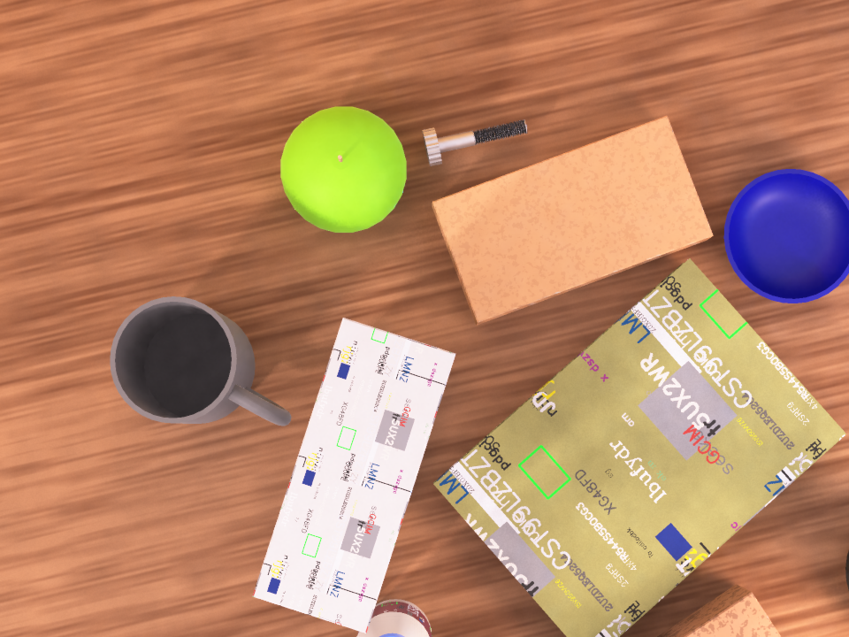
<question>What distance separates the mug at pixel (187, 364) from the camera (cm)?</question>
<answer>103.8</answer>
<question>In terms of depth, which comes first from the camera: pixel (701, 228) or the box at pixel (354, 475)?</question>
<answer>box at pixel (354, 475)</answer>
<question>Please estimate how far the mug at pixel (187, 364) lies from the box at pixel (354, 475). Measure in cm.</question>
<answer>23.6</answer>
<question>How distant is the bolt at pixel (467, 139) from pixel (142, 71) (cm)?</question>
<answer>21.8</answer>
